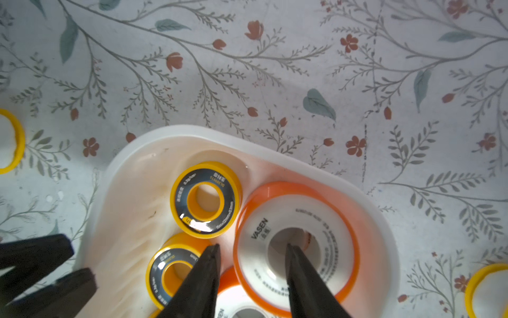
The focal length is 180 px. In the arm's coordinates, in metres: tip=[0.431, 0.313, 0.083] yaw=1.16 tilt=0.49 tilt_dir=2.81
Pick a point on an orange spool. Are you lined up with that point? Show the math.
Orange spool: at (281, 204)
Going straight down, the gripper lands at: (253, 245)
Gap right in the image: about 0.016 m
Gap up in the image: about 0.024 m
Image right, in the arm's axes = (cos(yaw), sin(yaw)) = (cos(1.16), sin(1.16)) = (0.399, 0.917)
Image up, in the arm's axes = (-sin(yaw), cos(yaw)) = (-0.917, 0.399)
Move = gap right * image right + gap up * image up = 0.016 * (0.399, 0.917) + 0.024 * (-0.917, 0.399) = (-0.016, 0.024) m
Goal = tip + move = (0.431, 0.313) + (-0.016, 0.024) = (0.415, 0.337) m
Length of the move = sqrt((-0.016)^2 + 0.024^2) = 0.029 m
Lined up (within 0.02 m)? 0.029 >= 0.02, so no
